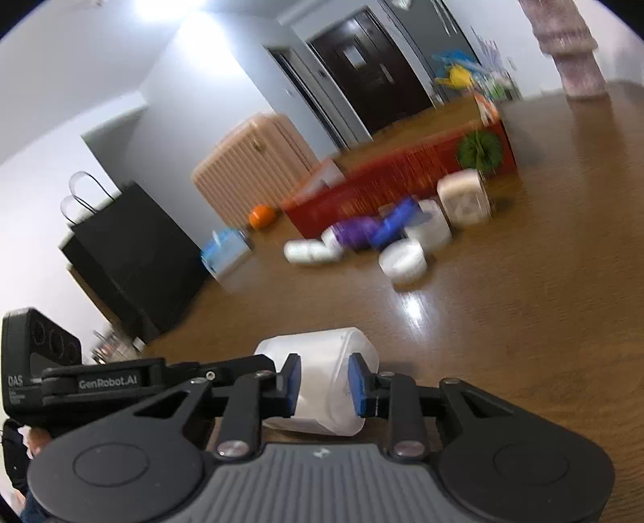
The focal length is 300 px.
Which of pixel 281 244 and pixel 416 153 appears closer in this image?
pixel 416 153

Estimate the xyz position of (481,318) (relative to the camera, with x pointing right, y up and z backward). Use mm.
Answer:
(105, -19, -178)

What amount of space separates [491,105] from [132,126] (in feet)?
14.30

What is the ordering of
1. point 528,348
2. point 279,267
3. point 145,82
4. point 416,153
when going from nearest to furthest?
point 528,348 < point 416,153 < point 279,267 < point 145,82

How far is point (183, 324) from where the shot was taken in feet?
1.81

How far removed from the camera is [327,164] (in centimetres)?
56.0

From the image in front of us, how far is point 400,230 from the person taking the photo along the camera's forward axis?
276mm

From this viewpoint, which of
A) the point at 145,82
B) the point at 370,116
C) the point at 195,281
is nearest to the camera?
the point at 195,281

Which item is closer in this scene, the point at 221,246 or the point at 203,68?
the point at 221,246

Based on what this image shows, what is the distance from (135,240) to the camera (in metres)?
0.58

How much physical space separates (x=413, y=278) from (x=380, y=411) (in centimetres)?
17.3

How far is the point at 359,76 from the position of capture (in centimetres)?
382.3

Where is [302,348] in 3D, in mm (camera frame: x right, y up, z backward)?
(-12, -34, -167)

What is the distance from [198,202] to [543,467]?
13.497 ft

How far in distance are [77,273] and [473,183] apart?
765 mm

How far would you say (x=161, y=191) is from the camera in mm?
3663

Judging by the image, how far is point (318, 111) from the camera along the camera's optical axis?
3408 millimetres

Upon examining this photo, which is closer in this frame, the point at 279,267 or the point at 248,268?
the point at 279,267

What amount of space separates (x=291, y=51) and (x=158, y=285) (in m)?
4.30

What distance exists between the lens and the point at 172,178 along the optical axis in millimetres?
3452

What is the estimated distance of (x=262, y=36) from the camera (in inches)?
107.42

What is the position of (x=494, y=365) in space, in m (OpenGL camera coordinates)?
(0.098, -0.044, -0.148)

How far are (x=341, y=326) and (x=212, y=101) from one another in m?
3.32
